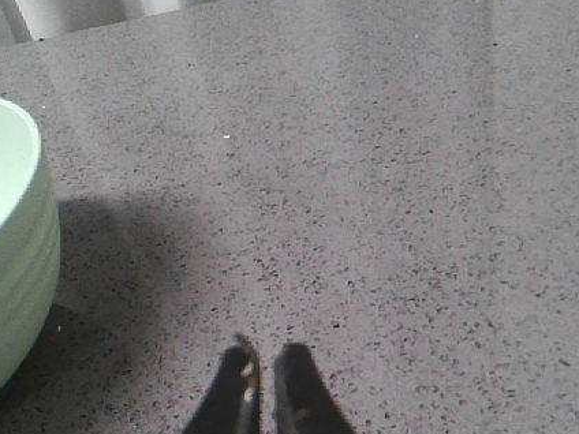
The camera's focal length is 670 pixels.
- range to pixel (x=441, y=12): 50.8 cm
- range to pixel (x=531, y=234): 31.0 cm
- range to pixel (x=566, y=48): 43.1 cm
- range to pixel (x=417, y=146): 38.1 cm
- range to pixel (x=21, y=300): 24.5 cm
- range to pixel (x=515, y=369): 25.7 cm
